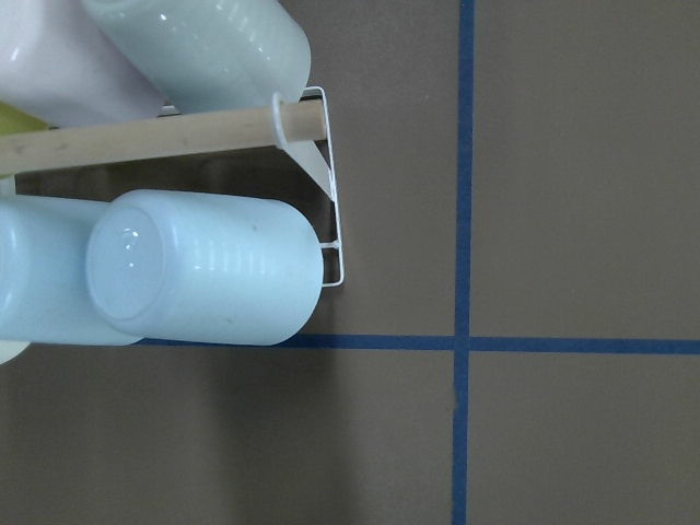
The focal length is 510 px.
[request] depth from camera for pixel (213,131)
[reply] approx. 16.9 cm
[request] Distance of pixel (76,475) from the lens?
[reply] approx. 35.8 cm
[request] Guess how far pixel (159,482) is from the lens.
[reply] approx. 35.4 cm
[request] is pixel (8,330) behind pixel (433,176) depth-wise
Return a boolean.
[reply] false
